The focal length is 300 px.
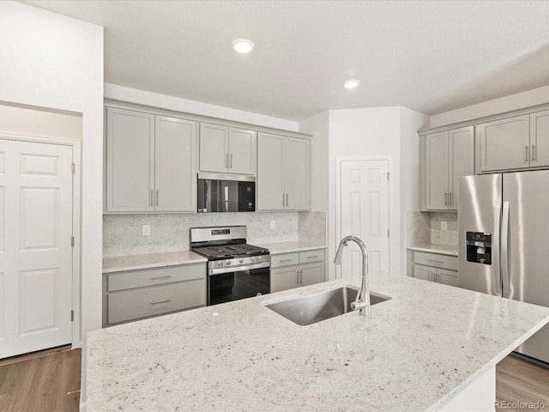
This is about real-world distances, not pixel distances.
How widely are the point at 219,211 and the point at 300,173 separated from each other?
4.40ft

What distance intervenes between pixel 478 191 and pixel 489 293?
969 mm

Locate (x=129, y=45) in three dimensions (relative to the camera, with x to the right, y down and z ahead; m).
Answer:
(-1.16, -1.28, 2.38)

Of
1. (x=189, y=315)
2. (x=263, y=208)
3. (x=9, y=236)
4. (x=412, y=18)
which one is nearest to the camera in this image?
(x=189, y=315)

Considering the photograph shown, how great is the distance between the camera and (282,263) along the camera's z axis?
11.7ft

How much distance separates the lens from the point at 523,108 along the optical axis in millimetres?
3010

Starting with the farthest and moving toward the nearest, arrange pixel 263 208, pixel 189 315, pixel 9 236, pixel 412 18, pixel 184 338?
pixel 263 208 → pixel 9 236 → pixel 412 18 → pixel 189 315 → pixel 184 338

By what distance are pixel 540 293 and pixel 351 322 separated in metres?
2.24

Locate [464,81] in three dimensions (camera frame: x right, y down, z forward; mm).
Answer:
(1928, -1258, 3029)

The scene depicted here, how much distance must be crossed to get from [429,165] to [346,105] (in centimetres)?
132

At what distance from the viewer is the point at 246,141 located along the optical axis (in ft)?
11.9

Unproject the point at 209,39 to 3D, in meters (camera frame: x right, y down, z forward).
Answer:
(-0.50, -1.27, 2.29)

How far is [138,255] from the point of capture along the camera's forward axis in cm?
316

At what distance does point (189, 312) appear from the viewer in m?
1.52

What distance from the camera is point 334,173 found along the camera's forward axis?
3.94 meters

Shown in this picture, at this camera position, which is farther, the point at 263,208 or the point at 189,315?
the point at 263,208

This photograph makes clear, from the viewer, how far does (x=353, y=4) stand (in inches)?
74.2

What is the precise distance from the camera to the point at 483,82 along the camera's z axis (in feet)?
9.98

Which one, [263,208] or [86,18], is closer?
[86,18]

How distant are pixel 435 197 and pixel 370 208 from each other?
0.83m

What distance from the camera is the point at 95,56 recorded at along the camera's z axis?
6.98 ft

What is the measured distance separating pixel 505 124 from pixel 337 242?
223 cm

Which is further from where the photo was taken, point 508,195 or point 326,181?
point 326,181
